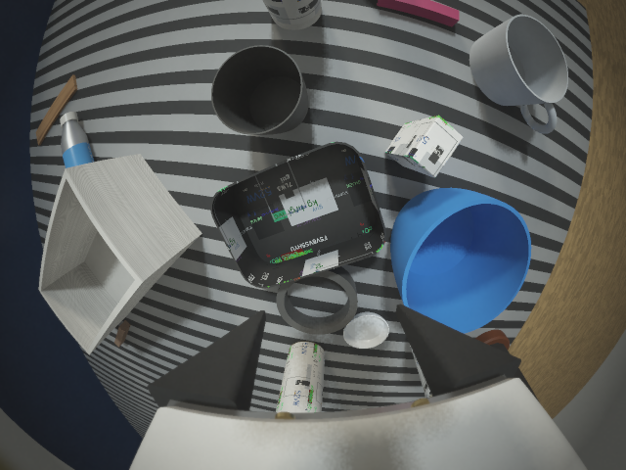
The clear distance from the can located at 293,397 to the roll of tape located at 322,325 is 1.3 inches.
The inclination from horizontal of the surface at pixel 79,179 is 90 deg.
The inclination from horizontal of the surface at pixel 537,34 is 90 deg.
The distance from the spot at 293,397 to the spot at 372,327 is 5.4 inches.
